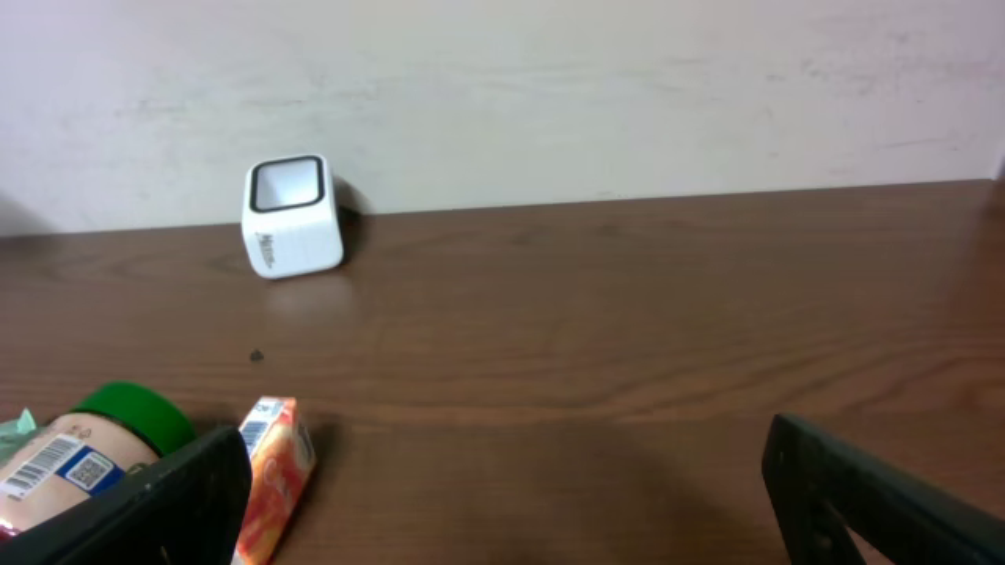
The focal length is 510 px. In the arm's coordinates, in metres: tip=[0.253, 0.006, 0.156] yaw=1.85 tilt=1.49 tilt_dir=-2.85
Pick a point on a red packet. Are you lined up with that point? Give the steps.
Red packet: at (274, 430)
Going straight down, the gripper lands: below the picture
Error right in the picture ≈ -0.123 m
Error up in the picture ≈ 0.119 m
Picture right, in the arm's axes = (cos(yaw), sin(yaw)) = (cos(1.85), sin(1.85)) = (-0.276, 0.961)
Picture up, in the arm's axes = (-sin(yaw), cos(yaw)) = (-0.961, -0.276)
Move = error right * picture right + error up * picture up = -0.123 * (-0.276, 0.961) + 0.119 * (-0.961, -0.276) = (-0.080, -0.151) m
Goal = tip + move = (0.253, 0.006) + (-0.080, -0.151) = (0.173, -0.145) m
Distance to move = sqrt((-0.080)^2 + (-0.151)^2) = 0.171 m
Lined up (within 0.02 m)? 0.171 >= 0.02, so no
